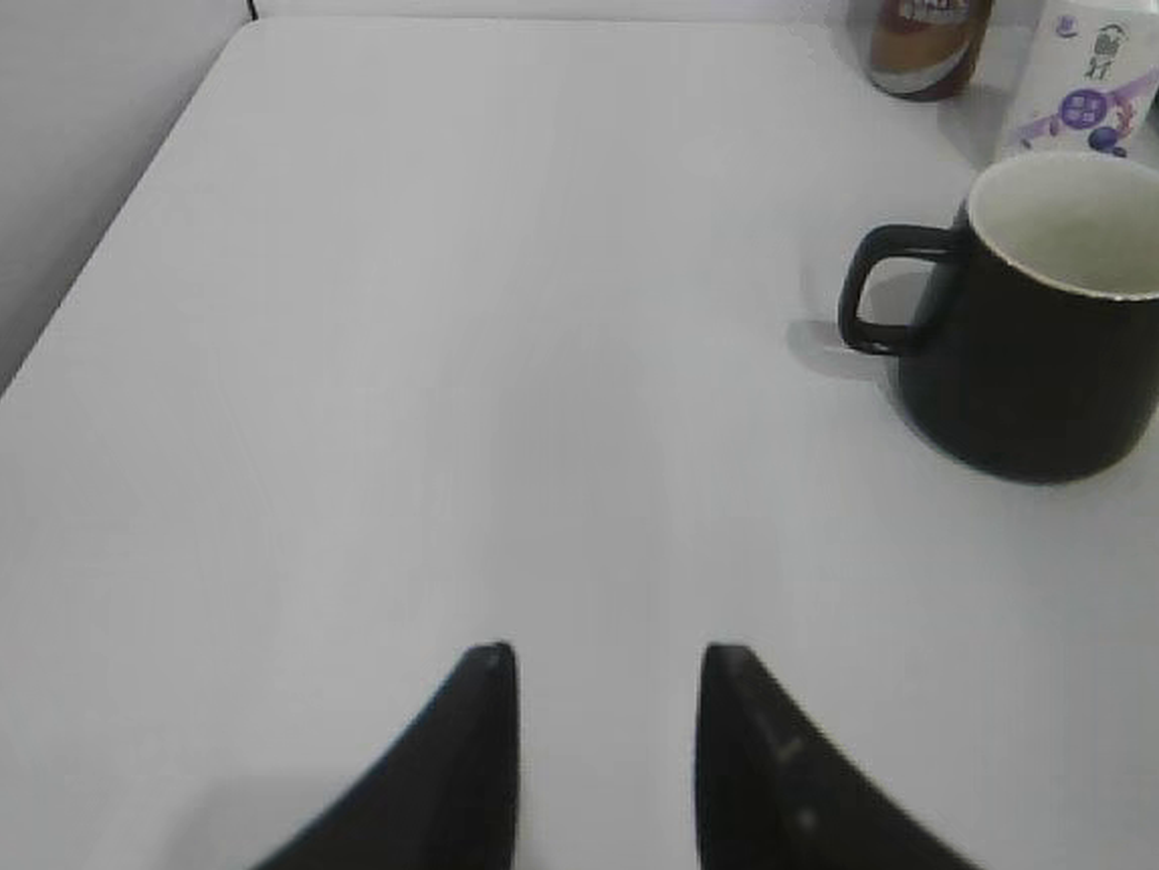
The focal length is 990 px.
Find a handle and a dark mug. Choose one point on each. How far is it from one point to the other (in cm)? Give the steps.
Handle: pixel (925, 243), depth: about 34.9 cm
Dark mug: pixel (1077, 261), depth: about 37.6 cm
Gap across the image: about 6.6 cm
Depth gap = 37.6 - 34.9 = 2.7 cm
Distance = sqrt(gap across the image^2 + depth gap^2) = sqrt(6.6^2 + 2.7^2) = 7.1 cm
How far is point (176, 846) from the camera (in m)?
0.281
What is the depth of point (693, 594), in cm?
33.2
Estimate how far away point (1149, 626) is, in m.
0.321
